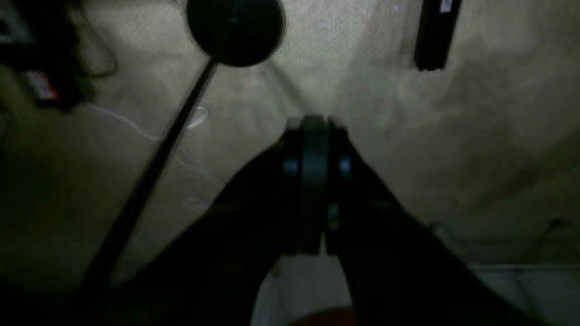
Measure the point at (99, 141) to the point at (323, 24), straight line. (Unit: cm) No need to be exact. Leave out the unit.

32

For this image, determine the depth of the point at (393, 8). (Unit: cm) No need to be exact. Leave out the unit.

29

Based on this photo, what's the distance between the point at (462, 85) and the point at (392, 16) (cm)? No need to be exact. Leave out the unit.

11

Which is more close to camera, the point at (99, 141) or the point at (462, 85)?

point at (462, 85)

